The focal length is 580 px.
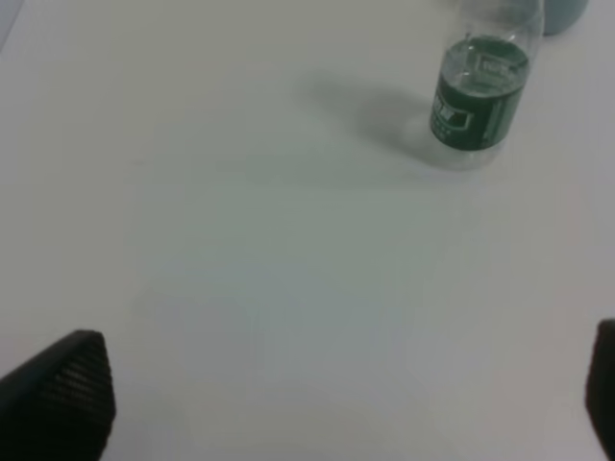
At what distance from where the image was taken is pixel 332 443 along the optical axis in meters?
0.29

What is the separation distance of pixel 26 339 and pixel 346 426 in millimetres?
184

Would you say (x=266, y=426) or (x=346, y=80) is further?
(x=346, y=80)

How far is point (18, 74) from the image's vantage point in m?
0.49

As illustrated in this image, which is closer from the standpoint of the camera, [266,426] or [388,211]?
[266,426]

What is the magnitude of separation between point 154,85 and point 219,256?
0.605 feet

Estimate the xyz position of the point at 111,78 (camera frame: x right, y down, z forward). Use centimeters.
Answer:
(-15.9, -12.2, 48.1)

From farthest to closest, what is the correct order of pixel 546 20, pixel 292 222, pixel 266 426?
pixel 546 20 > pixel 292 222 > pixel 266 426

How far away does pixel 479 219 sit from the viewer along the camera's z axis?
1.237 ft

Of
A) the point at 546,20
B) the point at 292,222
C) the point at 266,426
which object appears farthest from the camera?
the point at 546,20

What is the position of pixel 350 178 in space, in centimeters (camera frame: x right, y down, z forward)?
(3.0, -3.4, 40.3)

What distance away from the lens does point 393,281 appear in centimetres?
34.9

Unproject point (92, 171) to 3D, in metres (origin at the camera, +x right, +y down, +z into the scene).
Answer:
(-0.150, -0.039, 0.414)

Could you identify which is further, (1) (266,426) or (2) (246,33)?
(2) (246,33)

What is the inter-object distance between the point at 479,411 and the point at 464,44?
0.694 feet

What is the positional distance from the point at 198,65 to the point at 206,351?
10.40 inches

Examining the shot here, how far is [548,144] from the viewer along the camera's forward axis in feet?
1.37

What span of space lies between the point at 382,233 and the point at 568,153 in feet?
0.49

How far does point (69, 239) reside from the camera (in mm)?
376

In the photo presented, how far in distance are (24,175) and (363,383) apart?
27.7 cm

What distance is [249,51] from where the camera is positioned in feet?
1.64

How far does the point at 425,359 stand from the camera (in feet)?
1.04

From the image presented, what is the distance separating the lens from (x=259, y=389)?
30.9cm
